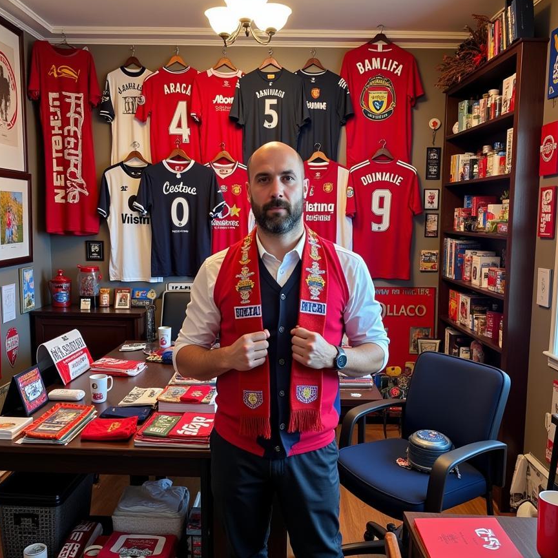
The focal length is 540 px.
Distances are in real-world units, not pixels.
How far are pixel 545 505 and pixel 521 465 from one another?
2.09m

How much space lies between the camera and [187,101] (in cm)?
424

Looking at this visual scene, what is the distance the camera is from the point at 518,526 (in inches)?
53.5

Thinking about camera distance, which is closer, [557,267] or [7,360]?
[557,267]

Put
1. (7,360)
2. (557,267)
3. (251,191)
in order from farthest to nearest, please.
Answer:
(7,360), (557,267), (251,191)

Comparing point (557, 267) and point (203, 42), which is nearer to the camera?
point (557, 267)

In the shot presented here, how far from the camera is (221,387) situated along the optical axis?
5.55 ft

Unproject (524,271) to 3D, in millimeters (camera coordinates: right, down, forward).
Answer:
(1411, -42, 3097)

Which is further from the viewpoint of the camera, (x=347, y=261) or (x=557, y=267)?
(x=557, y=267)

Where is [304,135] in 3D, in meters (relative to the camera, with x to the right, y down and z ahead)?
(0.20, -1.14, 4.29)

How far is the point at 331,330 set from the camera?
1.71 m

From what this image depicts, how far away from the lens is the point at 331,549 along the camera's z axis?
5.46 ft

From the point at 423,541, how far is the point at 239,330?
0.76m

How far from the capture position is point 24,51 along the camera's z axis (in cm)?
390

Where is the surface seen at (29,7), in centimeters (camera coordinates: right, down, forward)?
(-167, -182, 361)

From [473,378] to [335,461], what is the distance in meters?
0.95

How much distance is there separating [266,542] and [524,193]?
91.5 inches

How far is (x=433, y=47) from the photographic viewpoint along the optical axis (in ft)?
13.9

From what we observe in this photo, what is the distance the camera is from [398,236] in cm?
432

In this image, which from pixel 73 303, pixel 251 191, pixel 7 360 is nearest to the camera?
pixel 251 191

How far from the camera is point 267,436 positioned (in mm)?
1573

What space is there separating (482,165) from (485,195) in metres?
0.53

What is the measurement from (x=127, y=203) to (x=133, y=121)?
66 cm
